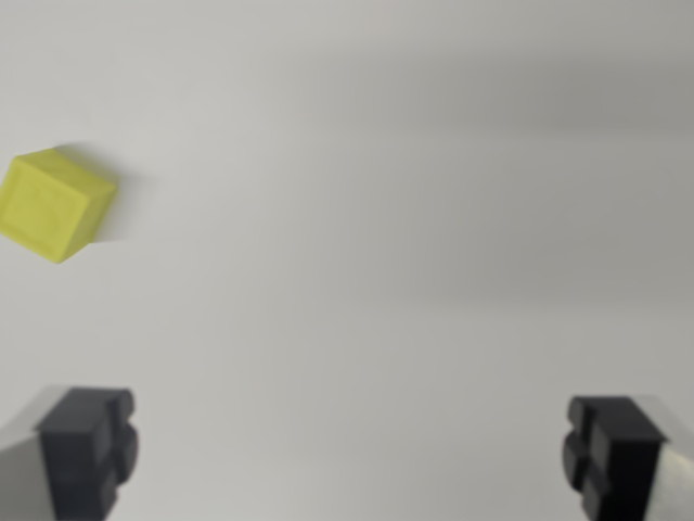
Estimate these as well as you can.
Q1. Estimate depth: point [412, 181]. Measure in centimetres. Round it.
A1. 43

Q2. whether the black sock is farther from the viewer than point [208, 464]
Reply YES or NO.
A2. not in frame

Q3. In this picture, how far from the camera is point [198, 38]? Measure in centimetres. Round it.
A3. 39

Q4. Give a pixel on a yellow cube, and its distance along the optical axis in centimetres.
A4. [54, 206], 37 cm

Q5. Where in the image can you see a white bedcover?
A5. can't see any white bedcover

